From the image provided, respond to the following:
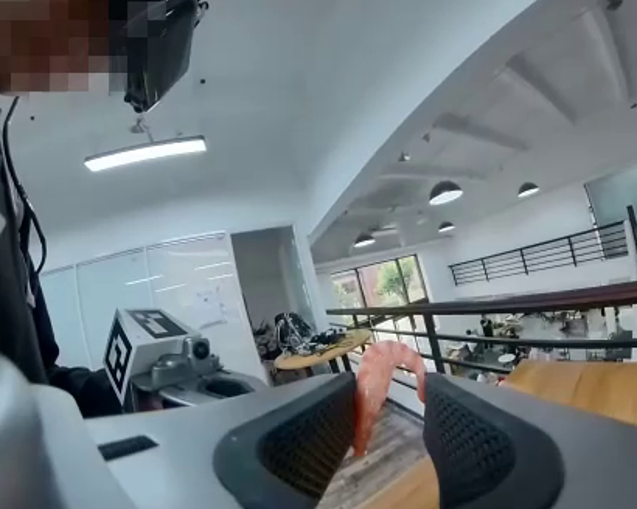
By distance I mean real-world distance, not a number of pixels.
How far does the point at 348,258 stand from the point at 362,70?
456.8 cm

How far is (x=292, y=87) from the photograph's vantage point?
2378mm

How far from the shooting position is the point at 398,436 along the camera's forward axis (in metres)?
1.325

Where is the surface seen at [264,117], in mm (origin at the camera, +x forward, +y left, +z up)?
(2724, 705, 1629)

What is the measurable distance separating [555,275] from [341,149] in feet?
18.635

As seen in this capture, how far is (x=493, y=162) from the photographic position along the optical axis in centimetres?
415.1

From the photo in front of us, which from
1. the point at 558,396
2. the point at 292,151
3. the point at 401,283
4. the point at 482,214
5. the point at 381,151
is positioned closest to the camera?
the point at 558,396

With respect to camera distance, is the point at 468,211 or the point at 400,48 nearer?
the point at 400,48

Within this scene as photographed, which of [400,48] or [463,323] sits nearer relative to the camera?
[400,48]

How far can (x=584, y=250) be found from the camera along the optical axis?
297.8 centimetres

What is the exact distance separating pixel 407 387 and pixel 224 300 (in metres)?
2.211

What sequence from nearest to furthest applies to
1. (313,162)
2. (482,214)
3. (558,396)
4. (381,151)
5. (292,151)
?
1. (558,396)
2. (381,151)
3. (313,162)
4. (292,151)
5. (482,214)

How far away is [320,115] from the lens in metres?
2.284

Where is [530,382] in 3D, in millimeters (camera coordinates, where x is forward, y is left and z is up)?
(488, -653, -421)

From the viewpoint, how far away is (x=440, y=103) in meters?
0.979

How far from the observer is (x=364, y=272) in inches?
268.20

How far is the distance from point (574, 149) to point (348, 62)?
198.91 inches

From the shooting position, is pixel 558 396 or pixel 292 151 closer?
pixel 558 396

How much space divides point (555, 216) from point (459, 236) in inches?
122.20

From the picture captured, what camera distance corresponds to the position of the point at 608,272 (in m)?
2.488

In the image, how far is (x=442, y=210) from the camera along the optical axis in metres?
6.213

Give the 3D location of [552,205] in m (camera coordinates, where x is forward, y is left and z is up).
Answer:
(3.645, -5.223, 1.269)

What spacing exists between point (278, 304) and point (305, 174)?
10.781 ft
